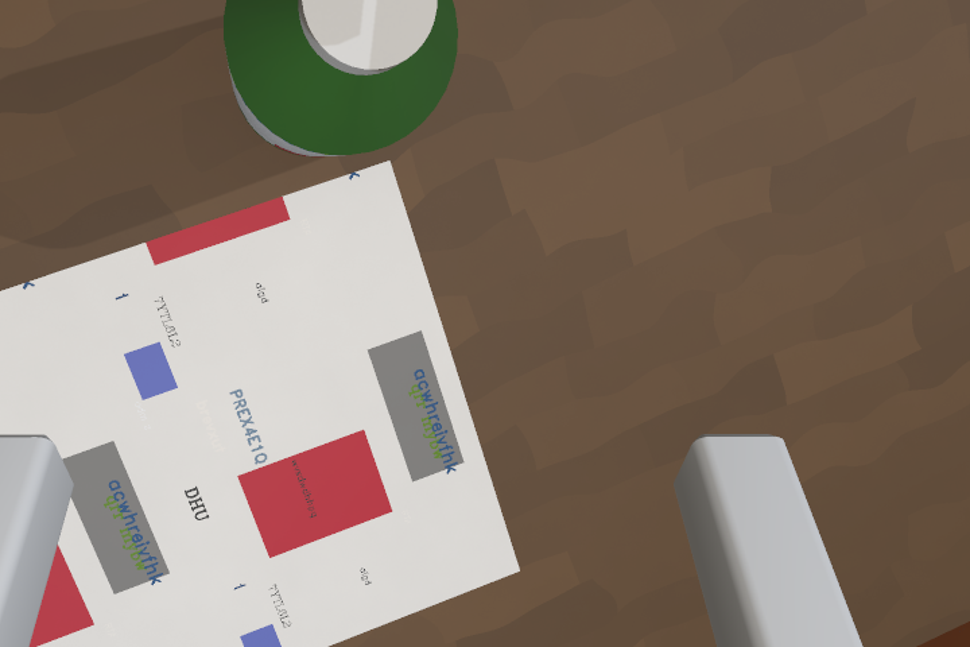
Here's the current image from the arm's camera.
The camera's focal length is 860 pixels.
1. The sheet of paper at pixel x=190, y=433 is how far from the camera? Tell me briefly.
38.6 centimetres.
2. how far ahead along the gripper direction is the bottle
Tell me briefly.
12.9 centimetres in the pointing direction.
3. How far should I advance the hand so its fingertips are level with pixel x=294, y=134? Tell me briefly.
Close to 13.9 centimetres.
